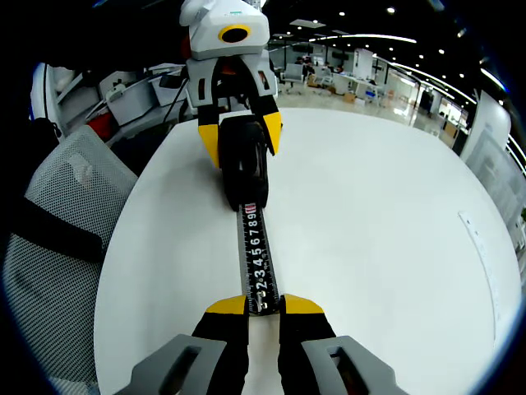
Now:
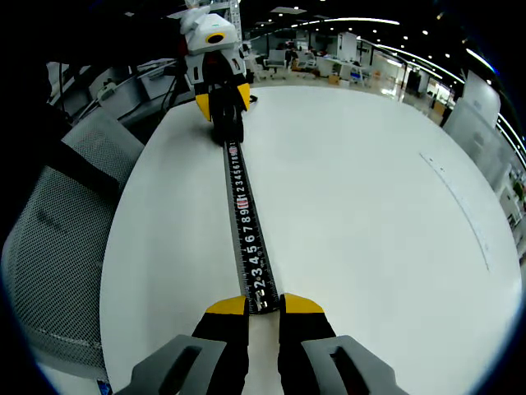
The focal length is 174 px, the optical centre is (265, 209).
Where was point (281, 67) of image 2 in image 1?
[298, 81]
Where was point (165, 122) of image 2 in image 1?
[168, 142]
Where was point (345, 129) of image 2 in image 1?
[393, 189]
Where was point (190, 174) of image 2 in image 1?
[190, 259]
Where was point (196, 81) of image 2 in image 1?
[201, 101]
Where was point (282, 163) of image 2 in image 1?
[323, 258]
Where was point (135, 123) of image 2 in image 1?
[143, 130]
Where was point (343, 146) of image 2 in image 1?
[394, 220]
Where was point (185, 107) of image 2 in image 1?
[193, 126]
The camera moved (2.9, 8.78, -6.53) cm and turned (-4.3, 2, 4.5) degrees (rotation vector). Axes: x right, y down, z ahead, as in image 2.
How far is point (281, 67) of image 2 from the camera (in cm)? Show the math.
Match in image 1: (298, 81)
Lens distortion: too large to triangulate
Depth ≈ 324.3 cm
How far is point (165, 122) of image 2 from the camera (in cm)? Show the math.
Match in image 1: (168, 142)
Lens distortion: too large to triangulate
Depth ≈ 35.9 cm
